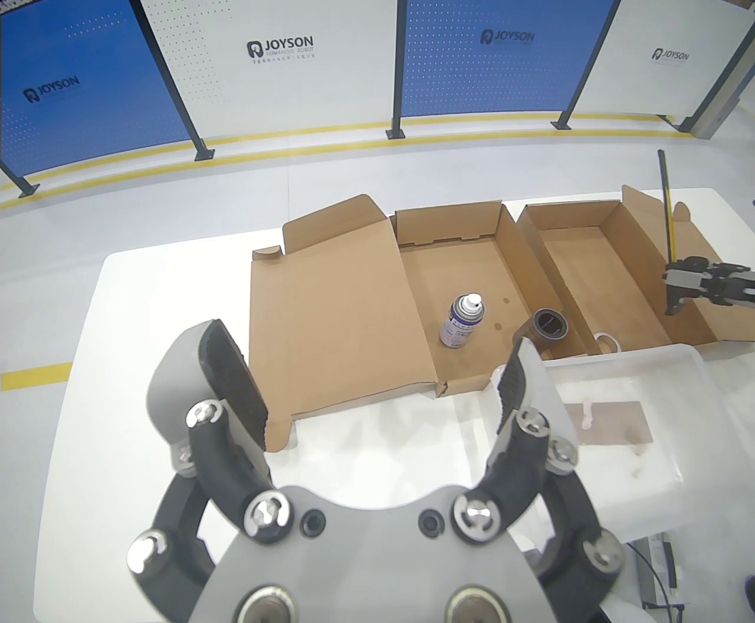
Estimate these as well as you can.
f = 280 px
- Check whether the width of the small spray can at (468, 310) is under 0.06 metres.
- yes
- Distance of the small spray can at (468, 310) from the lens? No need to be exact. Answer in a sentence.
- I'd estimate 0.37 metres.
